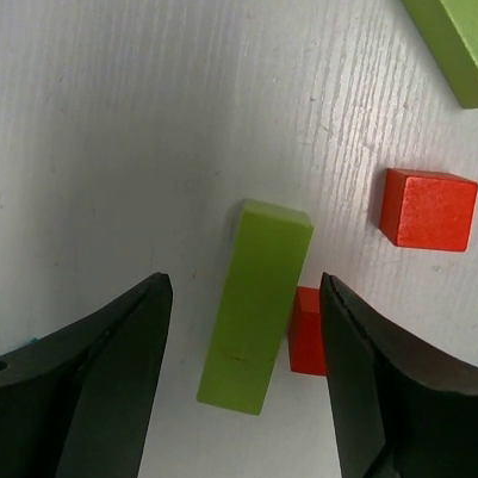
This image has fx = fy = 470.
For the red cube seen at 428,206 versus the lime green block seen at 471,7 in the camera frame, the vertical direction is down.
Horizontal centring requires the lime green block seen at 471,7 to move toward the left.
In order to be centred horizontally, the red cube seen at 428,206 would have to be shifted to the left.
